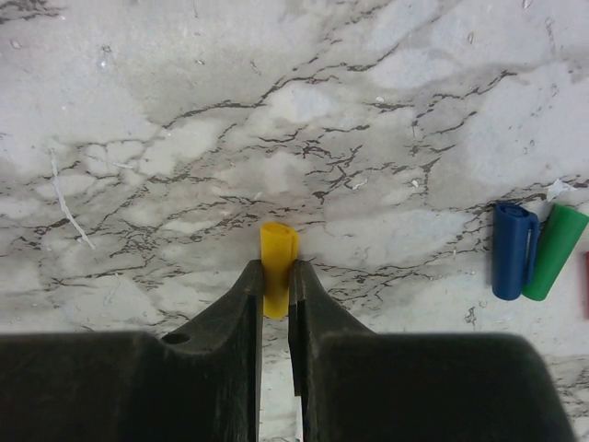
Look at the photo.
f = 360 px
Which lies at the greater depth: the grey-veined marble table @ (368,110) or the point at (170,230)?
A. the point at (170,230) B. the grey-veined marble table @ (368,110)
A.
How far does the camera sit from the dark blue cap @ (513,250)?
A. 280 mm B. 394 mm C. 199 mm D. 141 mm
D.
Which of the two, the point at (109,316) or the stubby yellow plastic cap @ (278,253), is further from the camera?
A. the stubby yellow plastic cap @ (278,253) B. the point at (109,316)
B.
